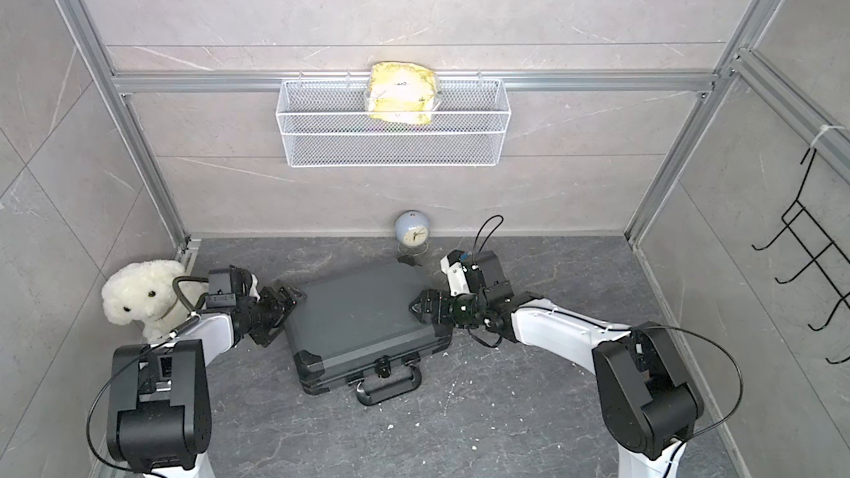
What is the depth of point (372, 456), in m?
0.878
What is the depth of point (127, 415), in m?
0.510
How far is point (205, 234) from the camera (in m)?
1.263
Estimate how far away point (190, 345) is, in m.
0.536
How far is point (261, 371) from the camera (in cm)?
99.0
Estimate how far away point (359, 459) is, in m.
0.874
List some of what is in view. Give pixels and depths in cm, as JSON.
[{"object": "white wire mesh basket", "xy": [315, 126], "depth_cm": 90.6}, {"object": "black wire hook rack", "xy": [804, 261], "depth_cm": 75.5}, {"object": "yellow packet in basket", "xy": [400, 93], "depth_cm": 87.7}]
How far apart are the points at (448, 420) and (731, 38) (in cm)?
89.1
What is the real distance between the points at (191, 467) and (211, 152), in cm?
76.1
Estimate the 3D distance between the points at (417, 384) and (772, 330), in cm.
64.9
